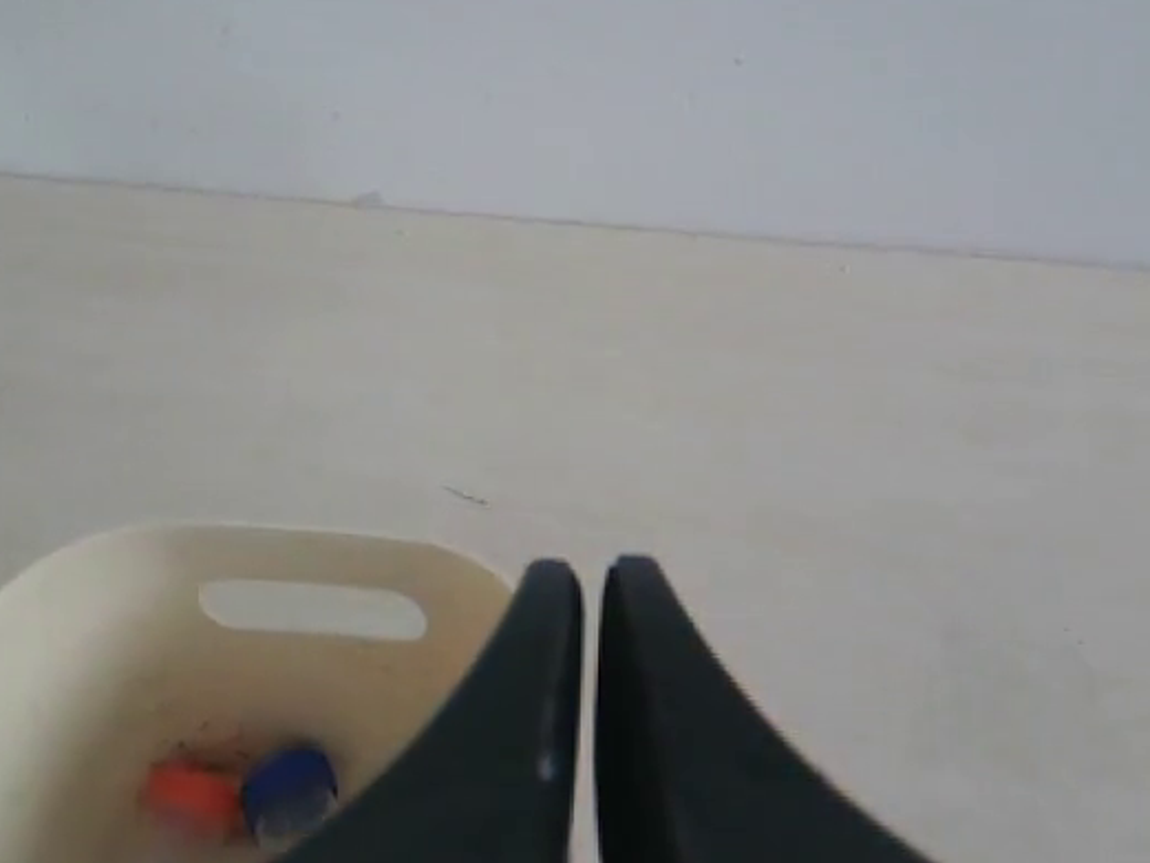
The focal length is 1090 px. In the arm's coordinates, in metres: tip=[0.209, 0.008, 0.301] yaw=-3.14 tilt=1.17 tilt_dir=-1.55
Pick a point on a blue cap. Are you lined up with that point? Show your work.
Blue cap: pixel (290, 786)
Going straight down, the gripper lands: below the picture
Gap right in the picture ≈ -0.120 m
Gap up in the picture ≈ 0.119 m
Picture right, in the arm's axes = (cos(yaw), sin(yaw)) = (cos(-3.14), sin(-3.14)) = (-1.000, -0.002)
Picture up, in the arm's axes = (-sin(yaw), cos(yaw)) = (0.002, -1.000)
Move = gap right · picture right + gap up · picture up = -0.120 · (-1.000, -0.002) + 0.119 · (0.002, -1.000) = (0.120, -0.119) m
Target = tip + move = (0.209, 0.008) + (0.120, -0.119) = (0.329, -0.111) m
Distance to move = √(0.120² + (-0.119)²) = 0.169 m
Lined up (within 0.02 m)? 0.169 ≥ 0.02, so no
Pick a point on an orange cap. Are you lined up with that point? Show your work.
Orange cap: pixel (186, 786)
Going straight down, the gripper lands: below the picture
Gap right in the picture ≈ -0.157 m
Gap up in the picture ≈ 0.117 m
Picture right, in the arm's axes = (cos(yaw), sin(yaw)) = (cos(-3.14), sin(-3.14)) = (-1.000, -0.002)
Picture up, in the arm's axes = (-sin(yaw), cos(yaw)) = (0.002, -1.000)
Move = gap right · picture right + gap up · picture up = -0.157 · (-1.000, -0.002) + 0.117 · (0.002, -1.000) = (0.157, -0.117) m
Target = tip + move = (0.209, 0.008) + (0.157, -0.117) = (0.366, -0.109) m
Distance to move = √(0.157² + (-0.117)²) = 0.196 m
Lined up (within 0.02 m)? 0.196 ≥ 0.02, so no
